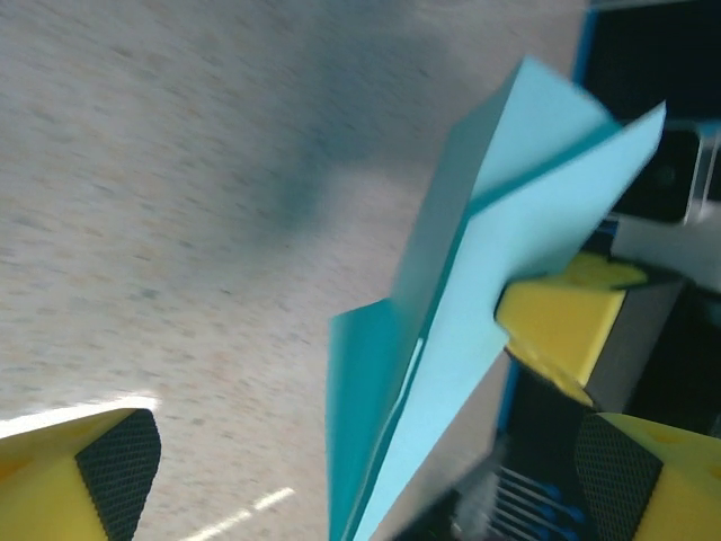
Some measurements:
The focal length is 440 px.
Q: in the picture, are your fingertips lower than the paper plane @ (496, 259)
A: Yes
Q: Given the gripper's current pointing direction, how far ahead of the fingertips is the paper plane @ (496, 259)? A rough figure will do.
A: 3 inches
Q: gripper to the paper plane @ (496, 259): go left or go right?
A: Right
